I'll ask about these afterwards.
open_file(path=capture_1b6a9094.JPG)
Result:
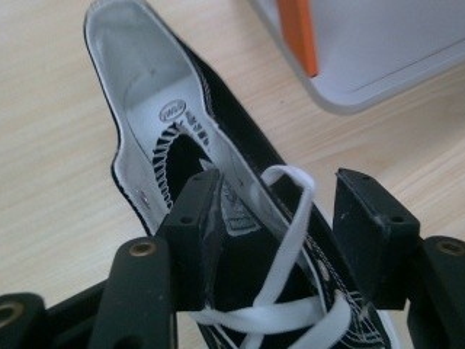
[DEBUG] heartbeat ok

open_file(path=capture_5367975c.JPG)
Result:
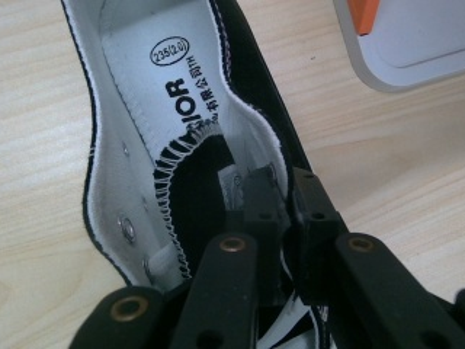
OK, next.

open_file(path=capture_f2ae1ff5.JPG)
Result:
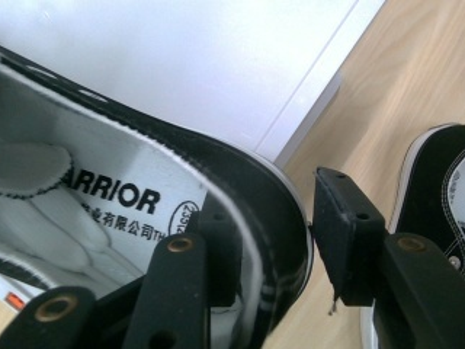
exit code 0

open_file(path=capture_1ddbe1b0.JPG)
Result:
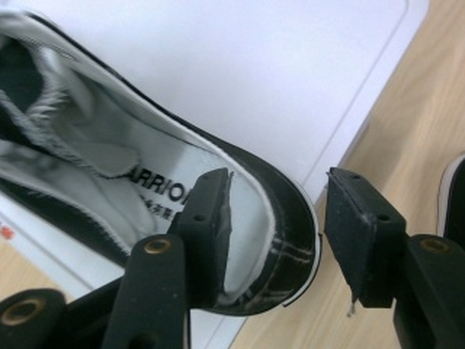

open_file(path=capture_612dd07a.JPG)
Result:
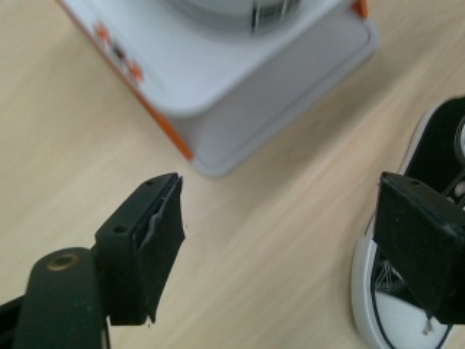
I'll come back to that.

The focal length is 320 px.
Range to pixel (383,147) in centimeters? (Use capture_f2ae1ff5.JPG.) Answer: 29.0 cm
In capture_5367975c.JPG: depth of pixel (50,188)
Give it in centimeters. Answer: 15.5 cm
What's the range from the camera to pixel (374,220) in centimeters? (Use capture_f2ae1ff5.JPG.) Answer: 7.4 cm
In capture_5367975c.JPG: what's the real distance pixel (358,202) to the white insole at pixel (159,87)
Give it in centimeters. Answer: 12.0 cm
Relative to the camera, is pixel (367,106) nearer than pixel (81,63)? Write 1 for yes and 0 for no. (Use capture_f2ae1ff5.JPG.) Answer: 0
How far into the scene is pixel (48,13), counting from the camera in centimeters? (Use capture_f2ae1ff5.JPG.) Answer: 15.5 cm
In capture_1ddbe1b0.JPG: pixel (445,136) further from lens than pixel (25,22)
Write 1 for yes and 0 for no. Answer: 1
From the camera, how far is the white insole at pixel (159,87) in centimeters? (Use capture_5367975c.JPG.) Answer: 15.0 cm
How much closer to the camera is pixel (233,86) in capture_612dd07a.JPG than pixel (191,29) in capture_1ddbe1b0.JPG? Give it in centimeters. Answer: 4.2 cm
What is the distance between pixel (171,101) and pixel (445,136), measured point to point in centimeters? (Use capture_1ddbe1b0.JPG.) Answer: 27.2 cm
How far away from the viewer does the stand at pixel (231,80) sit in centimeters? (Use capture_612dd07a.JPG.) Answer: 14.7 cm
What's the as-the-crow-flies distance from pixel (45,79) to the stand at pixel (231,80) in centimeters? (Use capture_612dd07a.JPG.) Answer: 26.9 cm
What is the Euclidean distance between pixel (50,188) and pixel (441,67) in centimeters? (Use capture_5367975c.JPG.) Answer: 20.9 cm
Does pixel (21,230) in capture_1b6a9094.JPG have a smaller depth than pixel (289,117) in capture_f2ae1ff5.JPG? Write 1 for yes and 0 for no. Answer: 0
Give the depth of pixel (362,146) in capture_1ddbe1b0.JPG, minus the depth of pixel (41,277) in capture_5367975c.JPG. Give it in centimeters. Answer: 16.0 cm
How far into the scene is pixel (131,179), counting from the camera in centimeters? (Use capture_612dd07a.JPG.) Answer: 31.2 cm
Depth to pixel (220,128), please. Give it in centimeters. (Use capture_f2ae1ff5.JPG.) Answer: 13.9 cm
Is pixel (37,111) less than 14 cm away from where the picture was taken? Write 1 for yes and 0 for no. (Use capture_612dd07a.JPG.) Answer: 0
